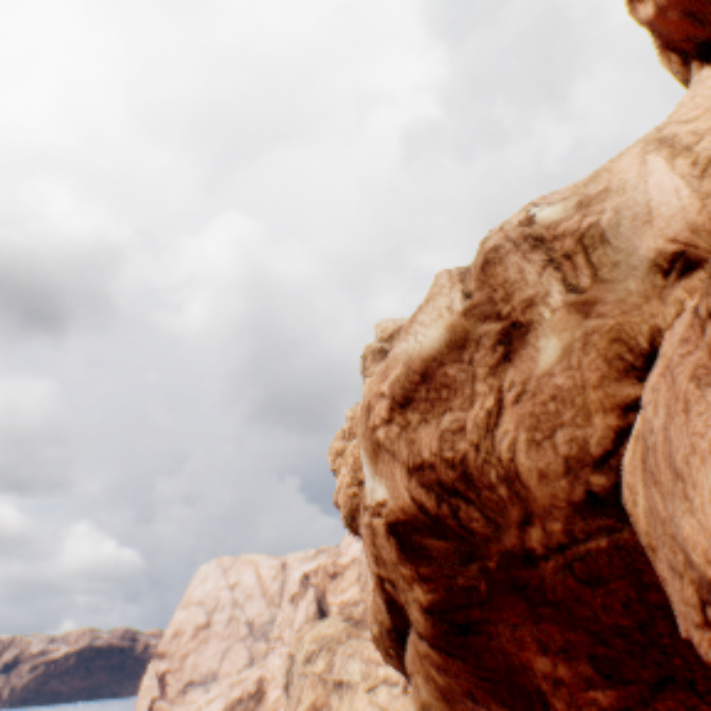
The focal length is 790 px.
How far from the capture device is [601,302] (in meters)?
18.4

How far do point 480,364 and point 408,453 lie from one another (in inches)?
118

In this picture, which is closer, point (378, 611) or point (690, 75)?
point (690, 75)

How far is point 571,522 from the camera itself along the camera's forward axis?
19175mm

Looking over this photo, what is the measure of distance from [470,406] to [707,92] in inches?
369

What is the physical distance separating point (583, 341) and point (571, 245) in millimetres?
2339

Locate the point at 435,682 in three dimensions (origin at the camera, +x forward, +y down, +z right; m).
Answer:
(24.06, 8.62, 2.11)

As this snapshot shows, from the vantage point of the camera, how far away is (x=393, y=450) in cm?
2182

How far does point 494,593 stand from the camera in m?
21.3

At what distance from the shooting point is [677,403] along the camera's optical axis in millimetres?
13808

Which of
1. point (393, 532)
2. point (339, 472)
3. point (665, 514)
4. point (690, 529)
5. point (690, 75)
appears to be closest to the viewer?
point (690, 529)

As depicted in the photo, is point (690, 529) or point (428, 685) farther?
point (428, 685)

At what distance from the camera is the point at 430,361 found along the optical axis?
838 inches

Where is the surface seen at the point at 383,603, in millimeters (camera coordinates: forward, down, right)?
(25578, 7046, 755)

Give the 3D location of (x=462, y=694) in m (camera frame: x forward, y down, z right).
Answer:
(23.55, 8.72, 2.78)

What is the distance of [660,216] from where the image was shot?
57.1ft

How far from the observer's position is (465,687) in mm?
23336

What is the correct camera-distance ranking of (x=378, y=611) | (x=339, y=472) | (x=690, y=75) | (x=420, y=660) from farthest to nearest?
(x=339, y=472) → (x=378, y=611) → (x=420, y=660) → (x=690, y=75)

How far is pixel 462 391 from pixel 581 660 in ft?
22.3

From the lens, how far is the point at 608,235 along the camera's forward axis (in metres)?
18.6

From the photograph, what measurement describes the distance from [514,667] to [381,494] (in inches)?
204

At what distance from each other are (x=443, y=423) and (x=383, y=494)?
9.20ft
